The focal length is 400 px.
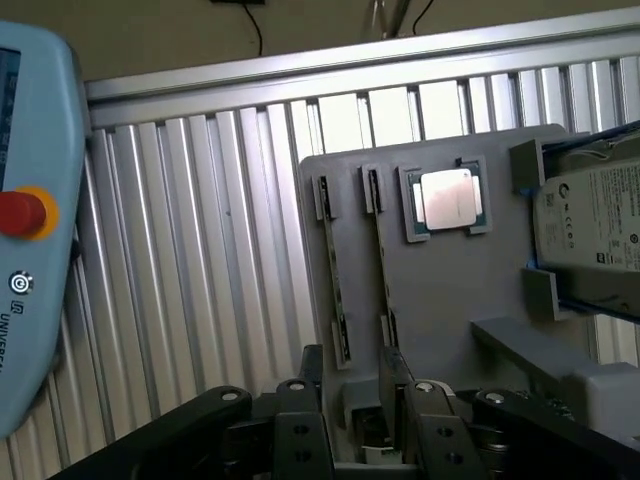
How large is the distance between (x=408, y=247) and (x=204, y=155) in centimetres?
17.6

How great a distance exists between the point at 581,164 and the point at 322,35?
3.512ft

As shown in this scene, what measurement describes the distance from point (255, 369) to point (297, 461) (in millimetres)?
253

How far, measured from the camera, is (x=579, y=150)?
240 millimetres

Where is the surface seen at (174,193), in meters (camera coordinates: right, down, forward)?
(-0.116, -0.041, 0.316)

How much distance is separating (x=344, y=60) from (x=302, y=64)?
3.3 cm

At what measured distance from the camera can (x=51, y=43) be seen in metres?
0.262

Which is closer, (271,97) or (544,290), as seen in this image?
(544,290)

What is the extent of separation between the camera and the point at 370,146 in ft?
1.025

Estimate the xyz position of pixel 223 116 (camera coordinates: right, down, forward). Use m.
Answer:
(-0.076, -0.101, 0.310)

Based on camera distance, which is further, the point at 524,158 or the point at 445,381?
the point at 445,381

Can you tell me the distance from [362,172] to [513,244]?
5.23 inches

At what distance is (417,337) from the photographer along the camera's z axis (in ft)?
1.007

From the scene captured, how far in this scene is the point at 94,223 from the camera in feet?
1.026

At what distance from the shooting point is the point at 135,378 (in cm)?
31.7

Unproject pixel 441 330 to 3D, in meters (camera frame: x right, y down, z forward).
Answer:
(0.096, 0.067, 0.307)

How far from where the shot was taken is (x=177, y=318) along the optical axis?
316mm

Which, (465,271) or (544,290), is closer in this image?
(544,290)

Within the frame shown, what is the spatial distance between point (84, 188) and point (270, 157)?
15.0 centimetres

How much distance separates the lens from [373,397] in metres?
0.282

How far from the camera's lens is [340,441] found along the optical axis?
12.29 inches
